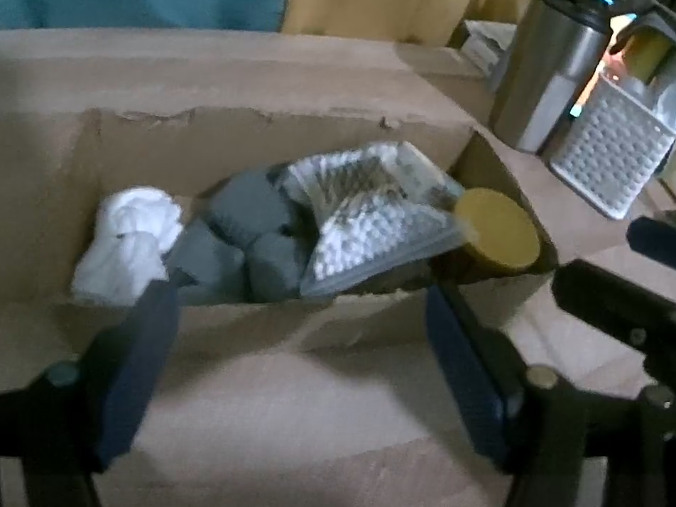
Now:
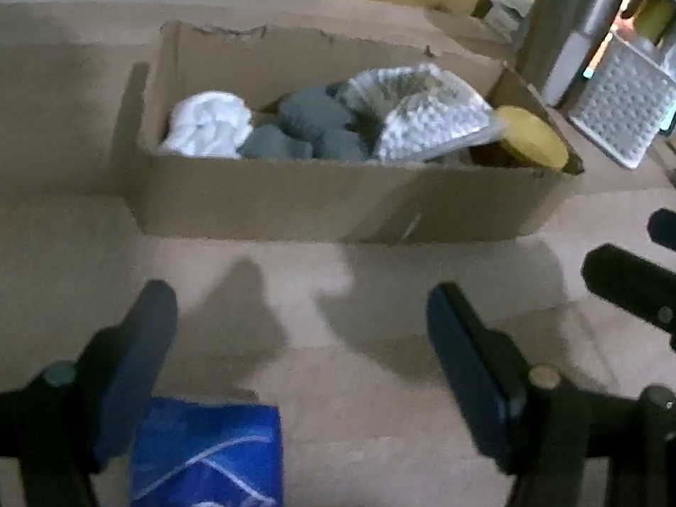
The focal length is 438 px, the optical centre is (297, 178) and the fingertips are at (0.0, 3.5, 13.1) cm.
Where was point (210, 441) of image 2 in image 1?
out of view
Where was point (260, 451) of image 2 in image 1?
out of view
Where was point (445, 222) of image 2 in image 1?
[393, 333]
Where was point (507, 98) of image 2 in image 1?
[473, 176]
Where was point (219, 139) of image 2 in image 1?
[138, 256]
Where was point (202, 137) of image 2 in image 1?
[122, 253]
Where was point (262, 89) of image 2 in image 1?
[197, 175]
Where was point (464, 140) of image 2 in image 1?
[415, 247]
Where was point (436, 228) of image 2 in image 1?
[385, 334]
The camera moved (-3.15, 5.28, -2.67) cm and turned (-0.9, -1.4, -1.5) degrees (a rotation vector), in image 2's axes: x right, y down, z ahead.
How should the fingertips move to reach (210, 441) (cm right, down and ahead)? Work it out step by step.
In image 1: out of view, so can't triangulate
Depth by eye ~ 13.9 cm
Right of the camera ~ -3.2 cm
Down from the camera ~ 9.8 cm
Offset = (right, down, depth) - fingertips = (-3.2, 9.8, 13.9) - (0.0, 3.5, 13.1) = (-3.2, 6.3, 0.8) cm
Would the fingertips close on that exact spot? no
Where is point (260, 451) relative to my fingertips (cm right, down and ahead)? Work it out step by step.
In image 1: out of view, so can't triangulate
Depth by eye ~ 14.1 cm
Right of the camera ~ -1.4 cm
Down from the camera ~ 10.3 cm
Offset = (right, down, depth) - fingertips = (-1.4, 10.3, 14.1) - (0.0, 3.5, 13.1) = (-1.4, 6.8, 1.0) cm
Would the fingertips close on that exact spot? no
